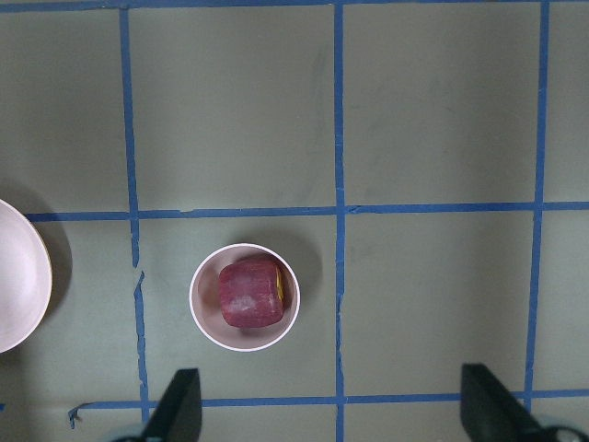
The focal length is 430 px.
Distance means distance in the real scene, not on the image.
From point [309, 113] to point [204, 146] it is 12.7 centimeters.
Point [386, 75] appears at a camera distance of 48.7 centimeters.
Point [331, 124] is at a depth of 49.3 centimeters.
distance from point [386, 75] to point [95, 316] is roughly 44.6 centimeters
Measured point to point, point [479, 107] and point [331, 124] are 17.2 centimeters apart.
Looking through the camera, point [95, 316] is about 51.4 centimeters away.
